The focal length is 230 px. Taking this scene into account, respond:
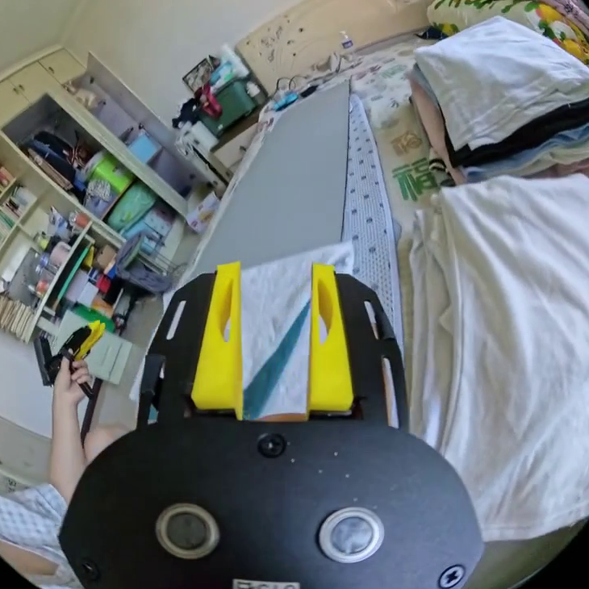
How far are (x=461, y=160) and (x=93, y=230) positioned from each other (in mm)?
3013

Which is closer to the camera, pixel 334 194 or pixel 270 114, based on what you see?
pixel 334 194

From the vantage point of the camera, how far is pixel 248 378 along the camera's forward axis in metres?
0.42

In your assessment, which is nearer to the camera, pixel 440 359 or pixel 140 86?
pixel 440 359

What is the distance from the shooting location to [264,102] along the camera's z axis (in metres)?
1.86

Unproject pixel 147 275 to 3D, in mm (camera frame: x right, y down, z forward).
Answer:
(-1576, -176, 2119)

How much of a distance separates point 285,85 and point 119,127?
266.6 cm

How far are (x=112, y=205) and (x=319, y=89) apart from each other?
253.3 cm

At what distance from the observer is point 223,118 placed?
1.90 meters

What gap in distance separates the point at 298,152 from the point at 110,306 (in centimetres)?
281.5

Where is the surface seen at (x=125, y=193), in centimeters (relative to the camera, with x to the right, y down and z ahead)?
(-211.0, -122.6, 216.5)

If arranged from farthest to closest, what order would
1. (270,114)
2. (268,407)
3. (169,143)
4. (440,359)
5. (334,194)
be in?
(169,143), (270,114), (334,194), (268,407), (440,359)

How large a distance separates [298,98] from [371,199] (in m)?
1.71

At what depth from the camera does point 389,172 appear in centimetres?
50.7

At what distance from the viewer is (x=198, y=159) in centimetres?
215.4

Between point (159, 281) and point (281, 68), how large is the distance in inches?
104.10

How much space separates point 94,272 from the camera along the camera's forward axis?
2120 mm

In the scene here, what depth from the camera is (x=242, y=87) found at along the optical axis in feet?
5.52

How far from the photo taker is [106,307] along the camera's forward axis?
221.3 centimetres

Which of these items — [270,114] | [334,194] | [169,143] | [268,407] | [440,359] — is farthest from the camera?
[169,143]

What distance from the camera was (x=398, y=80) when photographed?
0.76 meters

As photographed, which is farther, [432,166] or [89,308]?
[89,308]

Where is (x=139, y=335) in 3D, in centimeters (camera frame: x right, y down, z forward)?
(-174.1, 50.2, 221.1)
